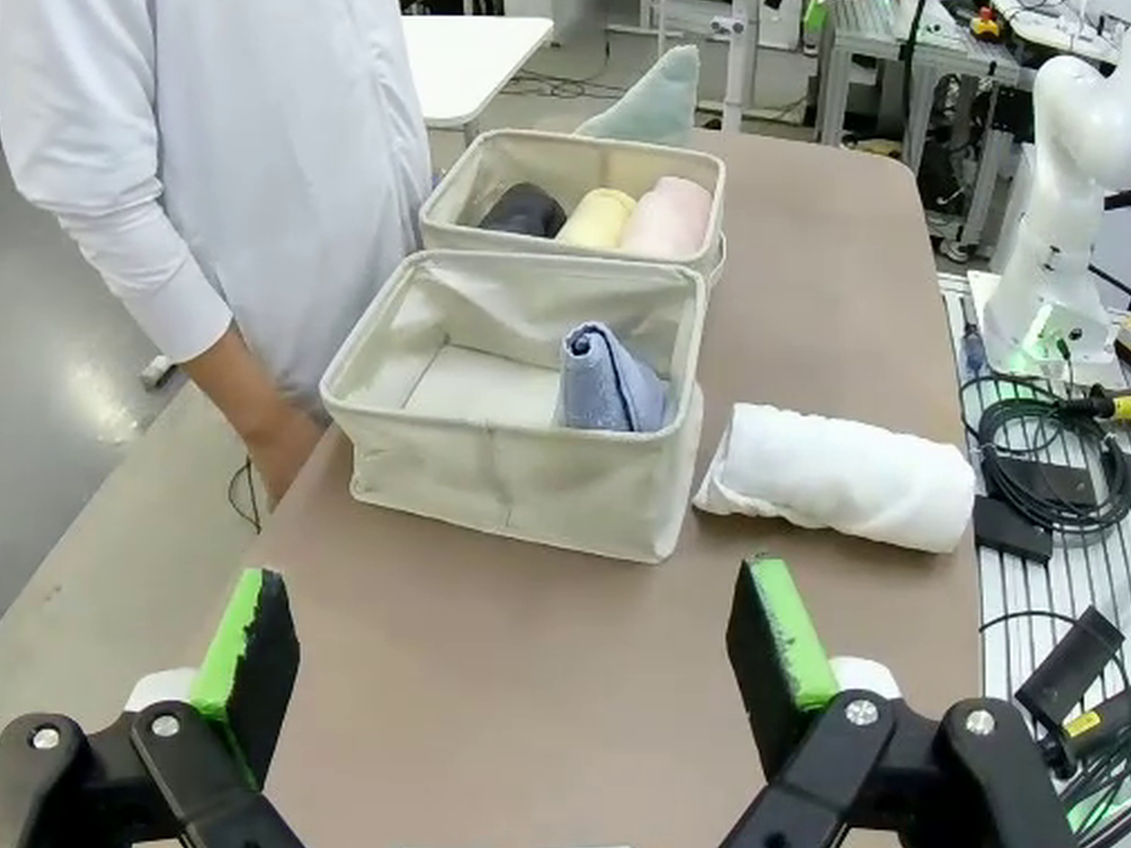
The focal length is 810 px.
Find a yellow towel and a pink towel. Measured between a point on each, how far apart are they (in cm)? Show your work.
Yellow towel: at (596, 222), depth: about 83.2 cm
Pink towel: at (666, 227), depth: about 80.1 cm
Offset in the image plane: about 6.8 cm
Depth offset = 83.2 - 80.1 = 3.1 cm
Distance = sqrt(offset in the image plane^2 + depth offset^2) = sqrt(6.8^2 + 3.1^2) = 7.5 cm
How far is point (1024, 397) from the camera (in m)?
0.91
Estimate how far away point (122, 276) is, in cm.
66.6
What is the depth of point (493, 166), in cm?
92.0
